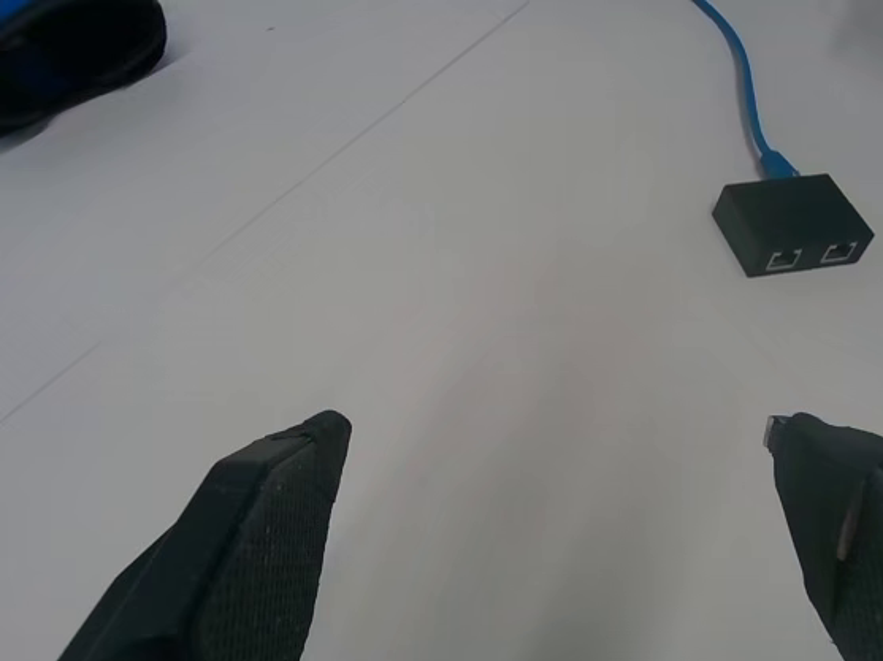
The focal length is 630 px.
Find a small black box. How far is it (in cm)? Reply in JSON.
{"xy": [795, 222], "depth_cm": 26.7}
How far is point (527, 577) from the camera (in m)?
0.18
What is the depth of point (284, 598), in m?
0.07
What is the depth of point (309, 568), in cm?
8.4
